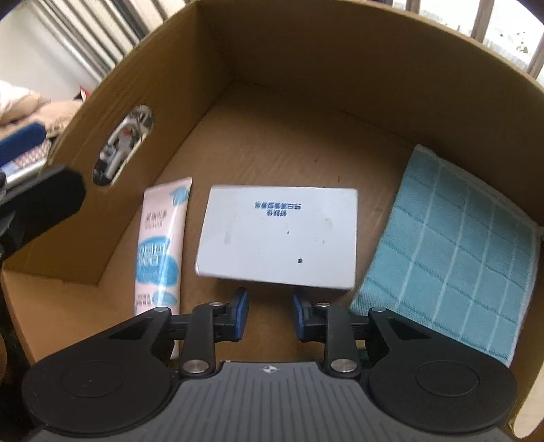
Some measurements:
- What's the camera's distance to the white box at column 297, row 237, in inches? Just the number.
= 5.7
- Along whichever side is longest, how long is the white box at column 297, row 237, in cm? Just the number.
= 9.5
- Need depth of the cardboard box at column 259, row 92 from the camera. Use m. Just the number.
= 0.226
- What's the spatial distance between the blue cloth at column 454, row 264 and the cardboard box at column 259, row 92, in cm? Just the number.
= 23.0
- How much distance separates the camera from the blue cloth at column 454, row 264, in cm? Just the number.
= 14.6
